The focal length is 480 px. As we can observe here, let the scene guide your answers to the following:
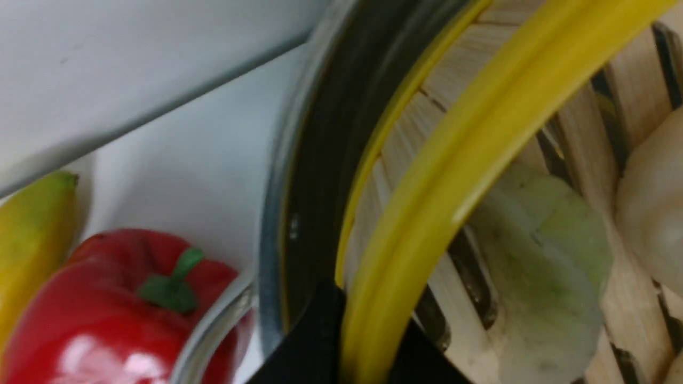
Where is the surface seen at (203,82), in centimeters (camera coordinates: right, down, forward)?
(-5.6, -4.7, 19.5)

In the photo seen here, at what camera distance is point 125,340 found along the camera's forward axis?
13.6cm

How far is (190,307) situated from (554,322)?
0.108 meters

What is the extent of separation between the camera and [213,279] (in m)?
0.168

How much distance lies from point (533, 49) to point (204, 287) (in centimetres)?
13.4

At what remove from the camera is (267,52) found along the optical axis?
0.196 meters

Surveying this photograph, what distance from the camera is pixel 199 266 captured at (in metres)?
0.171

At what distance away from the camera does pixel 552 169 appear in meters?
0.140

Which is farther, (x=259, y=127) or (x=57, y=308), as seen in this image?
(x=259, y=127)

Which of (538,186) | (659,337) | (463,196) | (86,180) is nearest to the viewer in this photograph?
(463,196)

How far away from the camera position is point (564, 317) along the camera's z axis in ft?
0.437

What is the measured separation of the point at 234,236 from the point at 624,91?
0.473 feet

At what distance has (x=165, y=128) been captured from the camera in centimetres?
19.4

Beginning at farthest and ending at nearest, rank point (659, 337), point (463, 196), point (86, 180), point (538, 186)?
point (86, 180)
point (659, 337)
point (538, 186)
point (463, 196)

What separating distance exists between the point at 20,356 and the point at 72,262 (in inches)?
1.26

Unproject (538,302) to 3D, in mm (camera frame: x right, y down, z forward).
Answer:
(54, 29, 133)

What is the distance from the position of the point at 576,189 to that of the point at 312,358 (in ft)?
0.320

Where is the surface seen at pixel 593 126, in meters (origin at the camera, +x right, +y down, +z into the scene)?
(0.073, -0.021, 0.140)

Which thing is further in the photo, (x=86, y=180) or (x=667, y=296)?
(x=86, y=180)

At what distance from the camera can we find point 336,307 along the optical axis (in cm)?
9.9

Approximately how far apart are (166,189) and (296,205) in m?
0.081

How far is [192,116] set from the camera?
195 mm

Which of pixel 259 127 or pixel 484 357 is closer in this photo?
pixel 484 357
